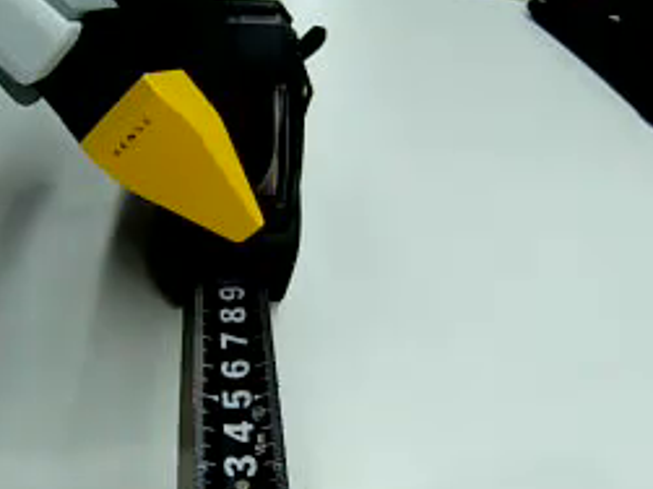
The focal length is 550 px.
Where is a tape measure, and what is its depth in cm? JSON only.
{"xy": [240, 482], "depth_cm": 11.9}
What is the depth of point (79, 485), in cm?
13.8
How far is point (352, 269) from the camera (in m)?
0.200
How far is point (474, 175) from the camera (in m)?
0.248
